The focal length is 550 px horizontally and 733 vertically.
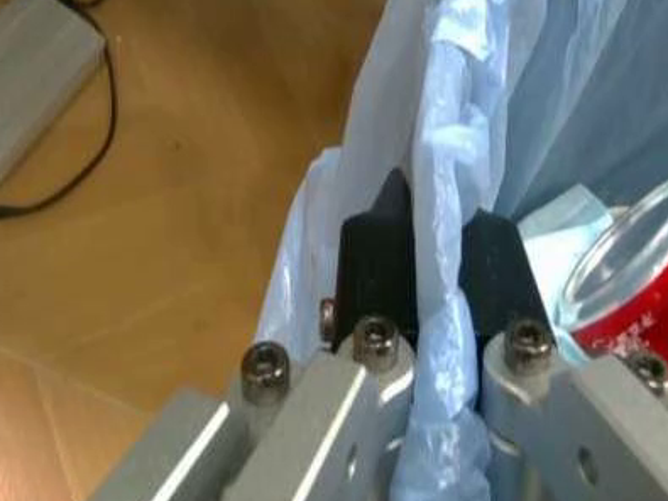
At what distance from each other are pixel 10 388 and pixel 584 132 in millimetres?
779

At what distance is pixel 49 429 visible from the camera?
29.82 inches

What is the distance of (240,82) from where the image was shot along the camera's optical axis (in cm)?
109.2

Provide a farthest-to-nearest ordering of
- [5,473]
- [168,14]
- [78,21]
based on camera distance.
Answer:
[168,14] → [78,21] → [5,473]

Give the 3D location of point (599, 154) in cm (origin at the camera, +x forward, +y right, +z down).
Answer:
(19.5, 9.9, -2.6)

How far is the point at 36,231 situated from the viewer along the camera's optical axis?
2.738 ft

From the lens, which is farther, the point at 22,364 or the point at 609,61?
the point at 22,364

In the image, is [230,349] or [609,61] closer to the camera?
[609,61]

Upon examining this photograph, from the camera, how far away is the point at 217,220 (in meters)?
0.960

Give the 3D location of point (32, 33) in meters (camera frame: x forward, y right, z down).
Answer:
(0.895, -0.478, -0.261)

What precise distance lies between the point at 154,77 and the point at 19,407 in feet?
1.553

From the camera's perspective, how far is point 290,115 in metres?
1.113

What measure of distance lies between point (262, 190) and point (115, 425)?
0.391 metres

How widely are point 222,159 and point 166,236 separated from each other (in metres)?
0.158

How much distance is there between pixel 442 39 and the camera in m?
0.107

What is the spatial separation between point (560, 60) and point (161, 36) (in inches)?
39.53

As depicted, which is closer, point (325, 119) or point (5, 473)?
point (5, 473)

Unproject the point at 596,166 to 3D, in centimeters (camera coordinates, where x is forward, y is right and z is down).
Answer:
(19.8, 9.9, -2.4)

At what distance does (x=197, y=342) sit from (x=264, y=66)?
47.5cm

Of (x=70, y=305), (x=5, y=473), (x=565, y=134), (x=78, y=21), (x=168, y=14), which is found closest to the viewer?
(x=565, y=134)

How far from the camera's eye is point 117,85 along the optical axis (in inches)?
38.36

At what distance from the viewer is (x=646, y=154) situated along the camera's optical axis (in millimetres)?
191

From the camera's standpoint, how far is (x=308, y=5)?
1.254 meters
